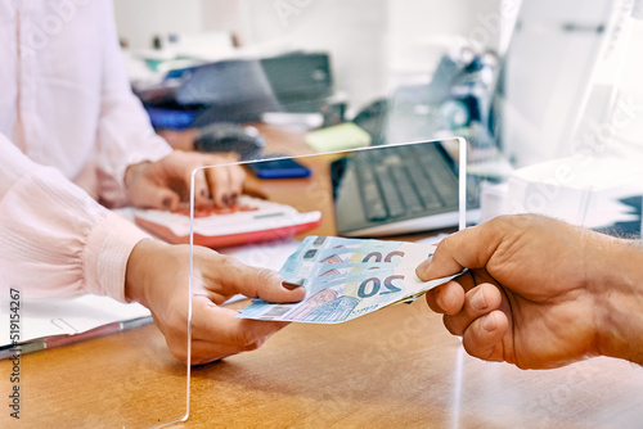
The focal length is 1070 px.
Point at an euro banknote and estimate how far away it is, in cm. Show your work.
Location: (347, 280)
Edges: (239, 314), (432, 252)
Size in the image = √((432 - 239)² + (314 - 252)²) = 203 px
Actual size ≈ 12.1 cm
Distance = focal length × actual size / size in the image = 1070 × 12.1 / 203 = 63.8 cm
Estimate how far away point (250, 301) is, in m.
0.639
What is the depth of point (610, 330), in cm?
64.4
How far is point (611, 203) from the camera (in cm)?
83.0
